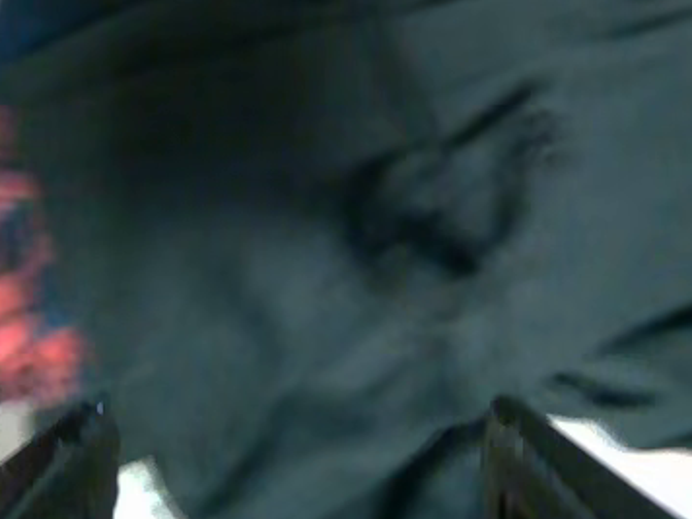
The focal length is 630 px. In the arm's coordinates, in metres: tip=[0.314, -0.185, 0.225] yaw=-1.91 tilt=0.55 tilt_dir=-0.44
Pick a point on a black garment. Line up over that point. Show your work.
Black garment: at (444, 164)
Where the gripper would land: (264, 351)
Error right in the image ≈ 0.056 m
Error up in the image ≈ 0.057 m
Image right, in the arm's axes = (cos(yaw), sin(yaw)) = (cos(-1.91), sin(-1.91)) = (-0.333, -0.943)
Image up, in the arm's axes = (-sin(yaw), cos(yaw)) = (0.943, -0.333)
Move = error right × image right + error up × image up = 0.056 × (-0.333, -0.943) + 0.057 × (0.943, -0.333) = (0.035, -0.072) m
Goal = tip + move = (0.314, -0.185) + (0.035, -0.072) = (0.349, -0.257) m
Length of the move = √(0.035² + (-0.072)²) = 0.080 m
Lined up to begin with (within 0.02 m)? 0.080 ≥ 0.02, so no
